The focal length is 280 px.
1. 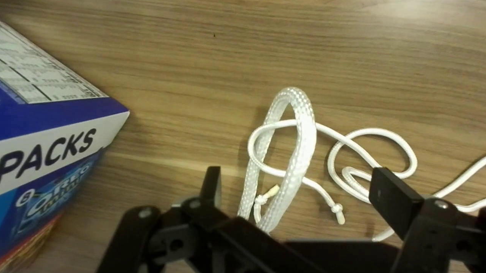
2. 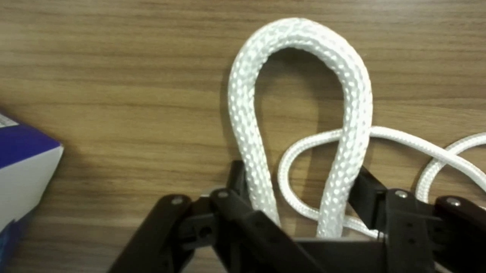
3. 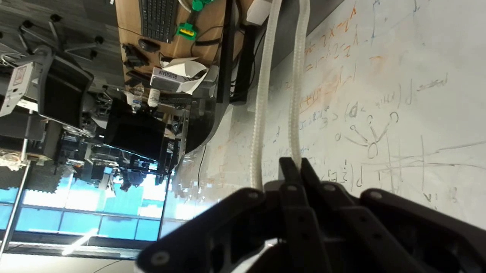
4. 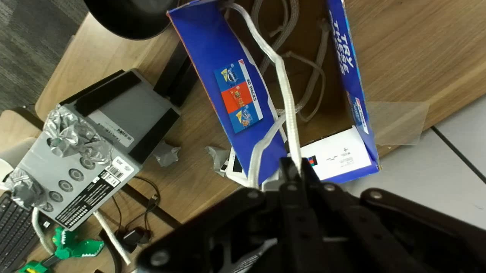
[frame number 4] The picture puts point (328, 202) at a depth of 0.116 metres.
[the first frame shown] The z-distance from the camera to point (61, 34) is 0.276 metres.
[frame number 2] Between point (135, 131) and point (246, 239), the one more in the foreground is point (246, 239).
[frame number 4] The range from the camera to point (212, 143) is 0.634 metres.
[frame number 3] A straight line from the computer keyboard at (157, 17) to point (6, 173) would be 4.345 metres long.
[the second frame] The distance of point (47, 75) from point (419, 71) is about 0.204 metres.
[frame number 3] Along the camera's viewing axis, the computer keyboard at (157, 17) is 1.289 metres out.
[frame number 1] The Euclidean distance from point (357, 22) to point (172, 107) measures 0.194 metres.
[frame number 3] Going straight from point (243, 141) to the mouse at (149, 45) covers 0.745 metres.
